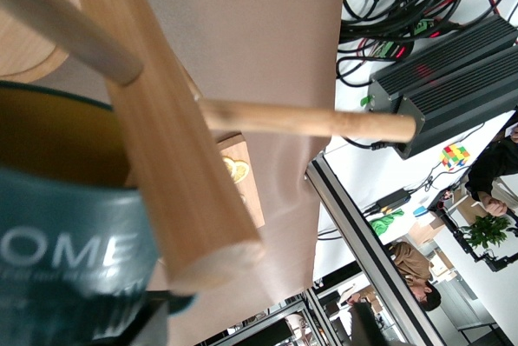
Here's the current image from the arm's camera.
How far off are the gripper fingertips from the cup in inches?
~3.7 inches
